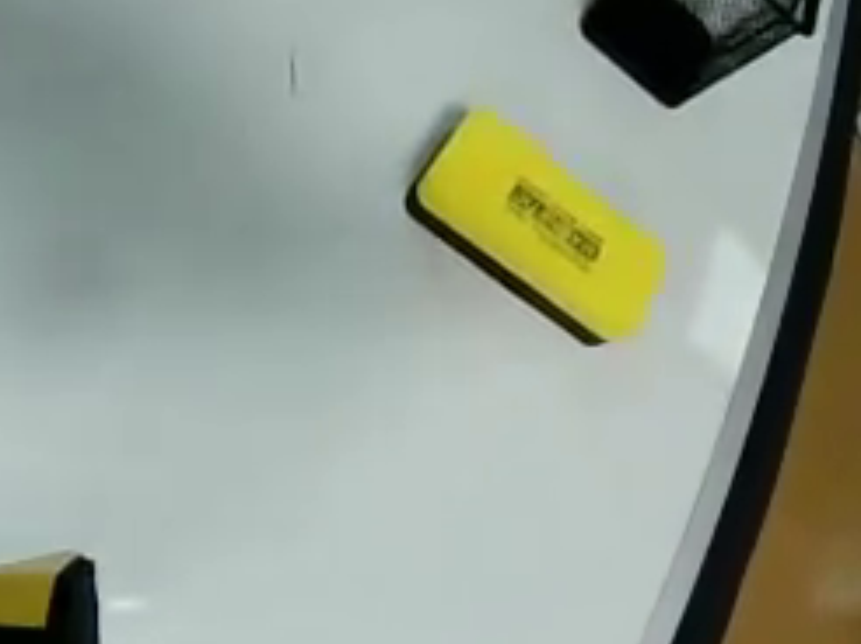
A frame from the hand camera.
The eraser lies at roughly 30 cm from the camera.
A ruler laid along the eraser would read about 11 cm.
